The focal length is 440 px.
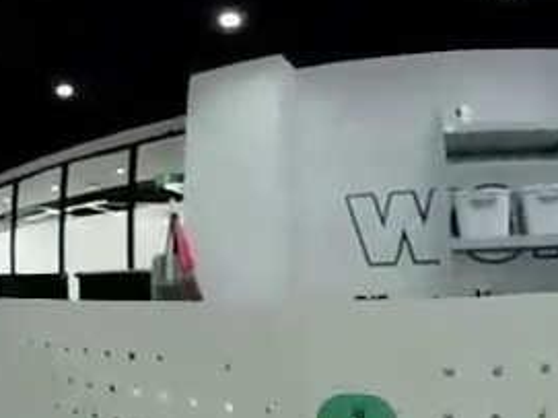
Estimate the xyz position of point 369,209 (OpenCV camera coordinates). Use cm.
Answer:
(56.2, -0.3, 268.0)

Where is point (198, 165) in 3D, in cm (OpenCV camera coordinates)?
(-54.7, -29.7, 292.0)

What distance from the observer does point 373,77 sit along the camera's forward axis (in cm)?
282.3

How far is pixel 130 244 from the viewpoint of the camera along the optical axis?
13.097ft

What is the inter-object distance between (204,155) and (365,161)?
1066mm

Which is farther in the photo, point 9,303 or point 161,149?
point 161,149

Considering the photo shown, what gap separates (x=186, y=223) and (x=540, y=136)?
7.291ft

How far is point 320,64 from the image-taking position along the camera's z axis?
299.2 centimetres

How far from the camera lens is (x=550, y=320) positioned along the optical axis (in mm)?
182

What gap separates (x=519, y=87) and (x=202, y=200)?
2.20 m

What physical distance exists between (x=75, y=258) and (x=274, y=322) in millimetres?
4624

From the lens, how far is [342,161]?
2796 mm

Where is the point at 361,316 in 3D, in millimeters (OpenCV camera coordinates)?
(43, 56, 221)

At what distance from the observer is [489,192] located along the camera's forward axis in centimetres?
193.1

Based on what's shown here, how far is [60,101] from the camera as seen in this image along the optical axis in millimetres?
4021

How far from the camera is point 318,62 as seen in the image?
118.16 inches

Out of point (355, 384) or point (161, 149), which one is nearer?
point (355, 384)

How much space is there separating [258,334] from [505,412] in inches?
5.68

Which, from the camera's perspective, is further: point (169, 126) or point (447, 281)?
point (169, 126)

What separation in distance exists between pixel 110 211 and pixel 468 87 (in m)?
3.39

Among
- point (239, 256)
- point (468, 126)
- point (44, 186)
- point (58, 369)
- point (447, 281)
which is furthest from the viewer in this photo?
point (44, 186)

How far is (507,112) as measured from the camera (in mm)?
2442

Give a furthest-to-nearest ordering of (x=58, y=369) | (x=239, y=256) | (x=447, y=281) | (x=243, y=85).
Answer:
(x=243, y=85) > (x=239, y=256) > (x=447, y=281) > (x=58, y=369)
